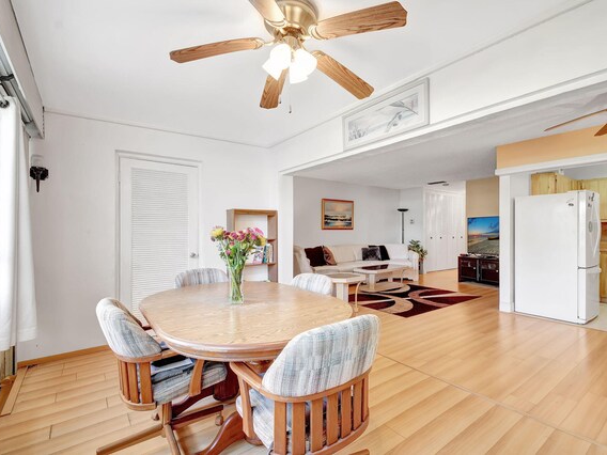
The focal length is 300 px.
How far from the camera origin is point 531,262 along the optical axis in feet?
13.1

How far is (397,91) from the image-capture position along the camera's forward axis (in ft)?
8.06

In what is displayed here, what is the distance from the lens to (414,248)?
781 cm

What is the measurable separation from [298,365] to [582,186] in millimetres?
6534

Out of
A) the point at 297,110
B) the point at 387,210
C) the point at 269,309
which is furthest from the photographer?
the point at 387,210

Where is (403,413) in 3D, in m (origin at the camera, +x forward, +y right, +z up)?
(1.97, 0.68, -1.26)

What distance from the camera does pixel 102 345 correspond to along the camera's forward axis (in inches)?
130

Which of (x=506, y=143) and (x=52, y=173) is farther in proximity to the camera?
(x=506, y=143)

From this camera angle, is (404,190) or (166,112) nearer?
(166,112)

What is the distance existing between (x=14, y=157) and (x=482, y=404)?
3649 millimetres

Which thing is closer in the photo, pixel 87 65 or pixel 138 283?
pixel 87 65

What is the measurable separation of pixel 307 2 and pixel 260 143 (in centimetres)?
278

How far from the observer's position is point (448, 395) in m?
2.15

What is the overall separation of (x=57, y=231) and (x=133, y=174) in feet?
3.02

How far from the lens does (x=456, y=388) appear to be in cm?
224

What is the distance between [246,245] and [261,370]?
0.74 meters

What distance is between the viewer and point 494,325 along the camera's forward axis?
3.66 metres

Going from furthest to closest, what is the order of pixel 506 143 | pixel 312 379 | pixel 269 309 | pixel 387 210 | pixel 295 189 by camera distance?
1. pixel 387 210
2. pixel 295 189
3. pixel 506 143
4. pixel 269 309
5. pixel 312 379

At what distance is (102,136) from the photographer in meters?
3.33

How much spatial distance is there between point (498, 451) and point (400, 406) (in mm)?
607

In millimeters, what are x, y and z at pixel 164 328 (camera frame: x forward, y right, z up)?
(1475, -674, -493)

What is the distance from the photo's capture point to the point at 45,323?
120 inches

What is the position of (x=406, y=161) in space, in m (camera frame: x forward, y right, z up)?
(5.19, 1.86, 1.17)
